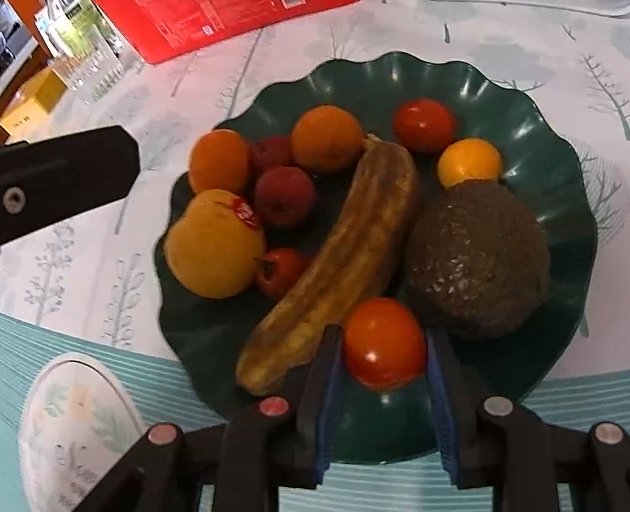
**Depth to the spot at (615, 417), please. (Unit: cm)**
~12.1 cm

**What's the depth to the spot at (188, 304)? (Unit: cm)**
~20.0 cm

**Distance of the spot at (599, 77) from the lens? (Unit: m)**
~0.193 m

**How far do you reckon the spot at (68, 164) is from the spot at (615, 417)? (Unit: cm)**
~22.3 cm

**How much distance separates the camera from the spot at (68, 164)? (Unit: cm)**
~6.8 cm

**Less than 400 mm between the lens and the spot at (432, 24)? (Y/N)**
Y

